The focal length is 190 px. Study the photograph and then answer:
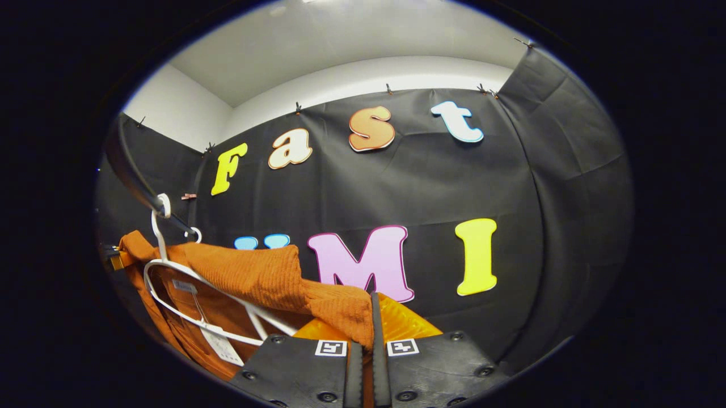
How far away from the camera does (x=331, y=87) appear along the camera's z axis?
1.30 m

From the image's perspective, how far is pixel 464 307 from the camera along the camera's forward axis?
44.3cm

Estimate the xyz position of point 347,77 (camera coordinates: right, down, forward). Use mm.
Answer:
(-162, -1458, 1313)

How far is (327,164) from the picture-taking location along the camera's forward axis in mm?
660

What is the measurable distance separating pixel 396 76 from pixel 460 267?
1.76 metres

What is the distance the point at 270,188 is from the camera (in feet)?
2.25

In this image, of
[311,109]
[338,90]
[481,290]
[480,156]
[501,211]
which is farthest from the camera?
[338,90]

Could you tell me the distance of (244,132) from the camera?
82.1cm

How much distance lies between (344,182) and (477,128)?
61.2cm

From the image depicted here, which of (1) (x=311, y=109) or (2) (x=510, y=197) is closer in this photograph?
(2) (x=510, y=197)

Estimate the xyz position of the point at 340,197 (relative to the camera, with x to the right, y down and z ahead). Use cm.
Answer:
(-8.5, -4.4, 62.0)

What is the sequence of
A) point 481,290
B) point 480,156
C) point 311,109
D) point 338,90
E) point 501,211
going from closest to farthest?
point 481,290
point 501,211
point 480,156
point 311,109
point 338,90

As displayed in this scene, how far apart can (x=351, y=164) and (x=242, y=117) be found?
6.163ft

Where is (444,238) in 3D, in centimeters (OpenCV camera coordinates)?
(25.0, 10.7, 51.8)

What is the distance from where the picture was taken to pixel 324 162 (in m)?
0.66

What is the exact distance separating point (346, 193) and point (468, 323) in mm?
690

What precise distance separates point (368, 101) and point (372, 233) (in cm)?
68.4

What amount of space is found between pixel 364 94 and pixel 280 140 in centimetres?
49.0

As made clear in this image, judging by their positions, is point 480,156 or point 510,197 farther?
point 480,156

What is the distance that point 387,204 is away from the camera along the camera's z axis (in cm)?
58.2

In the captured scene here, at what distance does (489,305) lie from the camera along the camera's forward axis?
0.42 meters

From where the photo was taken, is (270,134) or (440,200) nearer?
(440,200)

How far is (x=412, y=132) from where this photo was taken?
625mm
